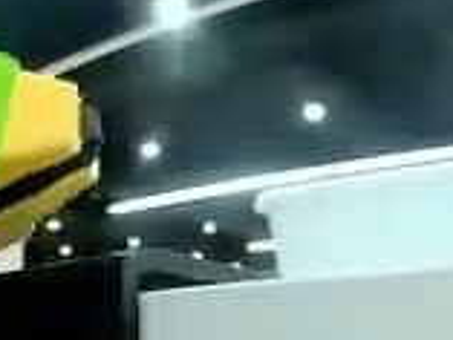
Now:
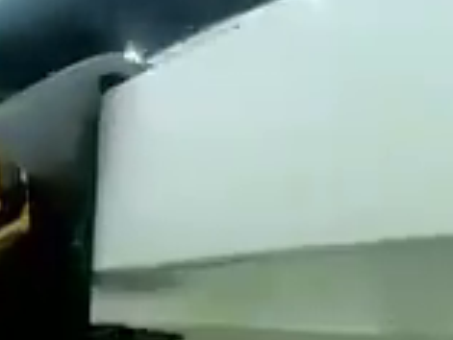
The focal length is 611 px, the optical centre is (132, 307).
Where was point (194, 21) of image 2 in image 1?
[60, 50]
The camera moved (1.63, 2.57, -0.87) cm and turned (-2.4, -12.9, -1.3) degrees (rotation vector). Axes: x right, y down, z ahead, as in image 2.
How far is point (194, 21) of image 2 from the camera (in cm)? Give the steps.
Match in image 1: (60, 50)
Lens distortion: too large to triangulate
Depth by eye ≈ 379.6 cm
